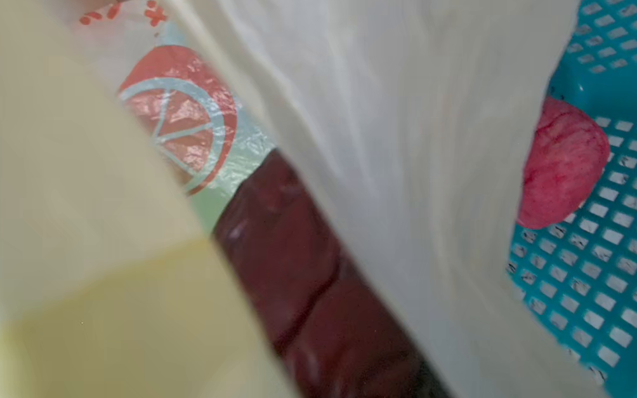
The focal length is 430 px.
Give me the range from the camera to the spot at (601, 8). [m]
0.238 m
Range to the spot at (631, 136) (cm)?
26.7 cm
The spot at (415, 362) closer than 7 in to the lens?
Yes
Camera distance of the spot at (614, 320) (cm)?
23.9 cm
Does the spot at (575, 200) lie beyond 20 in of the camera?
No
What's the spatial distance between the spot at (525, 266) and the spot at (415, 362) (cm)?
23.0 cm
